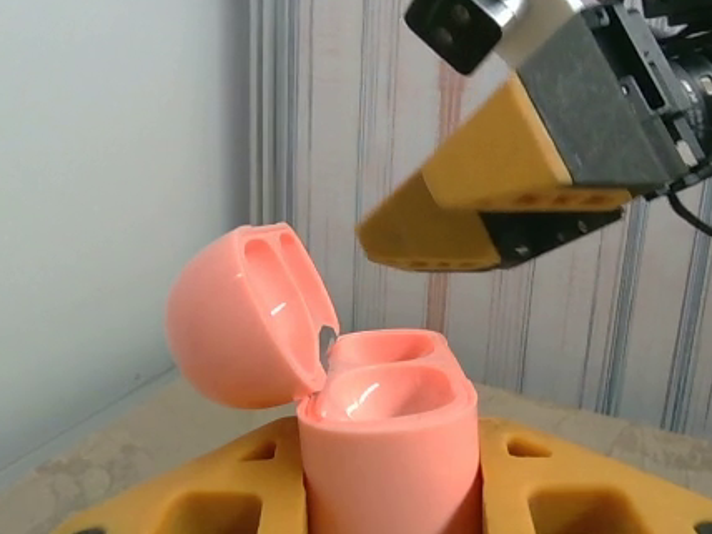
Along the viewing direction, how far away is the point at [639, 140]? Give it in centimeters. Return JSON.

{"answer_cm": 18.4}

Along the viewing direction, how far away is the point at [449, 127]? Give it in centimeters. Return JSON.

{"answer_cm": 77.3}

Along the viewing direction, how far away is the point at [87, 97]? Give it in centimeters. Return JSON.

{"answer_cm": 68.6}

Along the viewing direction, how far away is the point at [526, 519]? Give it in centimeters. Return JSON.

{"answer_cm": 6.5}

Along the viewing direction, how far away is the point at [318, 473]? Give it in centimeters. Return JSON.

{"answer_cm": 7.3}

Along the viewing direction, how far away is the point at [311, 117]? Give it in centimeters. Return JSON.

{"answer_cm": 85.1}

